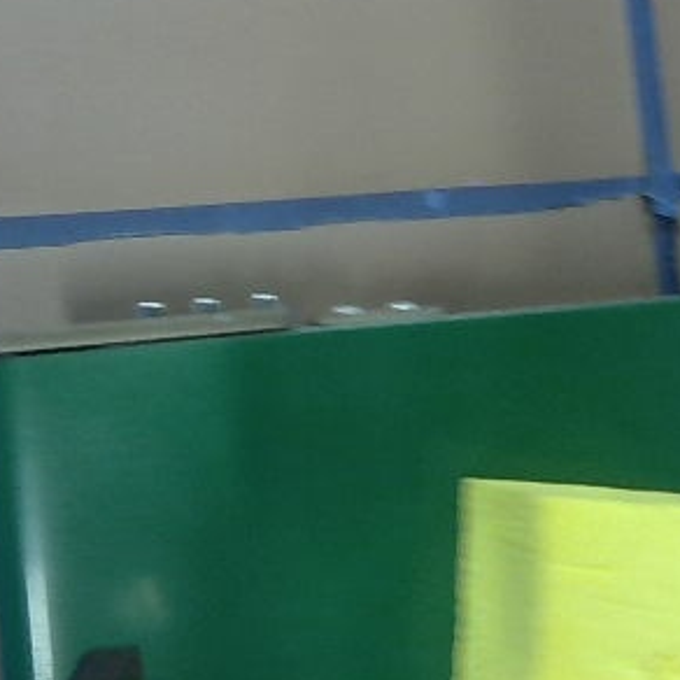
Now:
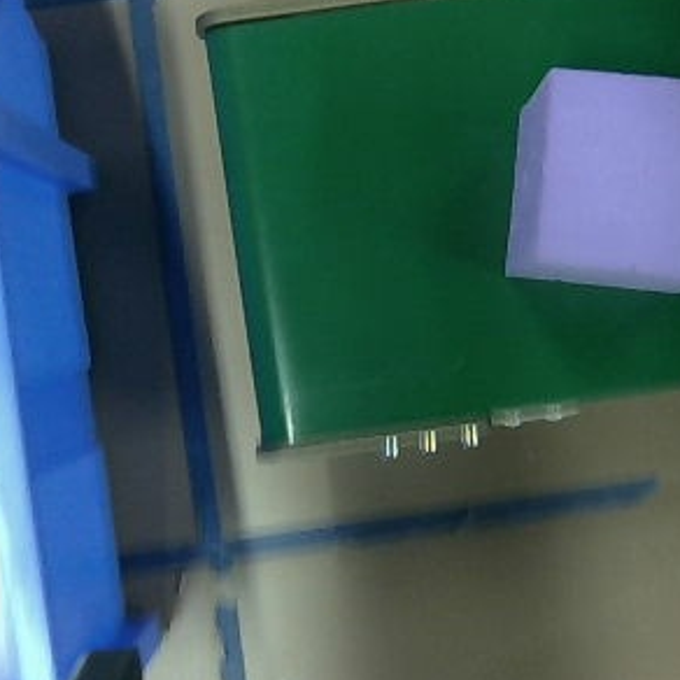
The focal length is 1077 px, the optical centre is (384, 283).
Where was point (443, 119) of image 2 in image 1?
[312, 500]
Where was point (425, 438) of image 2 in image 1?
out of view
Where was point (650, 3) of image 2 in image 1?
[595, 348]
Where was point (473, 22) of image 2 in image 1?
[360, 364]
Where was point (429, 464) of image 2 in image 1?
out of view
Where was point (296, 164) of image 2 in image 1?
[96, 561]
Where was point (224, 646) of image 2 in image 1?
out of view
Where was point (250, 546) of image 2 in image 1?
out of view
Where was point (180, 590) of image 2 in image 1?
out of view
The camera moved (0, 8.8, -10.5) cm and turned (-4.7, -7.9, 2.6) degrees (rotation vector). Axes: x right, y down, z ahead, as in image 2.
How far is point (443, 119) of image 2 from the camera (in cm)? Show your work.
In image 1: (312, 500)
Lens distortion: small
With the camera's turn undone = (312, 500) rotated by (4.7, 7.9, -2.6) degrees = (469, 409)
Parallax in y = 409 - 119 = 290 px
Pixels from centre = 409 - 283 = 126 px
Depth = (focal length * move down - pixels from centre * move ahead) / parallax = (1077 * 8.8 - 126 * (-10.5)) / 290 = (9477.6 - (-1323)) / 290 = 10800.6 / 290 = 37.2 cm
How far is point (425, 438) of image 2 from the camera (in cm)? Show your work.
In image 1: out of view, so can't triangulate
Estimated depth ~ 37.4 cm
